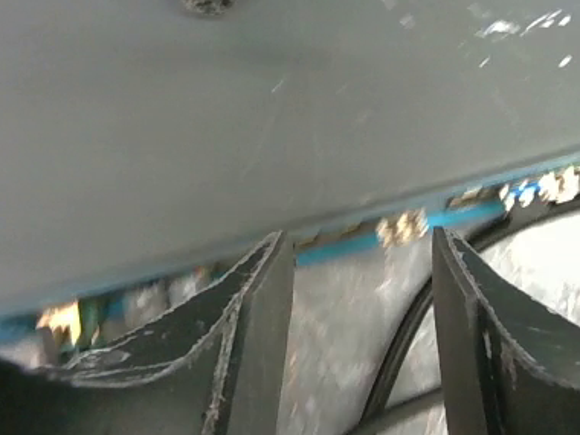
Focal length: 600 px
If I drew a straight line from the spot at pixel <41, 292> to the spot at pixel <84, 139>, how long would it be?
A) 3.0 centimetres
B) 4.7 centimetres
B
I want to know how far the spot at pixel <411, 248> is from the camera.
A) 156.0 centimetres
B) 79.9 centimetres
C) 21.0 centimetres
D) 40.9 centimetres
C
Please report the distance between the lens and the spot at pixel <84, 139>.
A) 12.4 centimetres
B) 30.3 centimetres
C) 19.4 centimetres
C
